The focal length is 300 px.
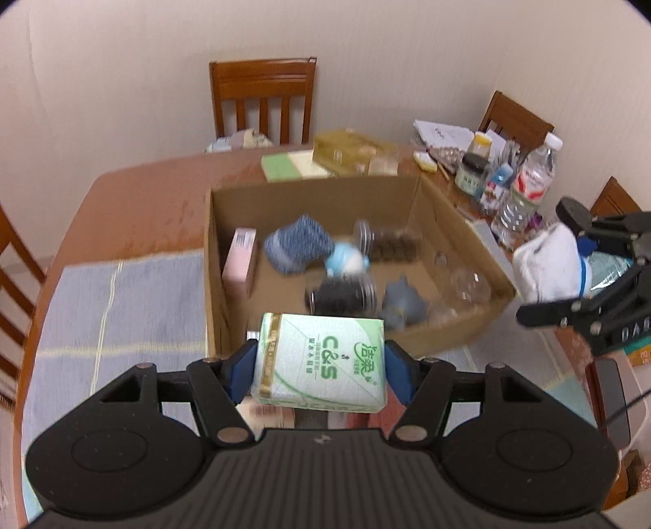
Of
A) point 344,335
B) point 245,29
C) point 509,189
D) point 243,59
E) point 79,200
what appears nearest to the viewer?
point 344,335

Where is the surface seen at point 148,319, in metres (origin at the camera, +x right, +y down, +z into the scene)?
(-0.212, 0.055, 0.324)

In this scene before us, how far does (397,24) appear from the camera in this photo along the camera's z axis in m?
0.86

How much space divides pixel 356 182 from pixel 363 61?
947 mm

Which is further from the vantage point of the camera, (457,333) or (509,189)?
(509,189)

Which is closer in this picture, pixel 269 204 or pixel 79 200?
pixel 269 204

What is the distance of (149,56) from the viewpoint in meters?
0.74

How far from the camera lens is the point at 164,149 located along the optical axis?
104.2 cm

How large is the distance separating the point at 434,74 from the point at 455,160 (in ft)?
2.35

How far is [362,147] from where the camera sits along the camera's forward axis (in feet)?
1.60

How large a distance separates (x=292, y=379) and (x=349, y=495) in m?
0.08

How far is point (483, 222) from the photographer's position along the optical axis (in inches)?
19.81

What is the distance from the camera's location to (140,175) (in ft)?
1.76

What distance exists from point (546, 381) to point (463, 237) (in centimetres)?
23.4

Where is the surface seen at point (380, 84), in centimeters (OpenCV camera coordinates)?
(24.0, -78.6, 106.7)

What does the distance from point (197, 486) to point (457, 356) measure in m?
0.35

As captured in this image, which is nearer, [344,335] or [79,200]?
[344,335]

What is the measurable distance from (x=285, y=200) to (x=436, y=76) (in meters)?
1.18

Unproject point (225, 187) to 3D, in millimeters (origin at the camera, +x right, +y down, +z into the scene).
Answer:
(-113, -101, 333)

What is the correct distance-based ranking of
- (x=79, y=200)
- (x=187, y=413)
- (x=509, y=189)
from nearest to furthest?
1. (x=187, y=413)
2. (x=509, y=189)
3. (x=79, y=200)

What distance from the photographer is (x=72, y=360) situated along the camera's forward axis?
268 mm

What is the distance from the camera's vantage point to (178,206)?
475 millimetres

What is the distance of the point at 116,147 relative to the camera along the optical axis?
0.95m
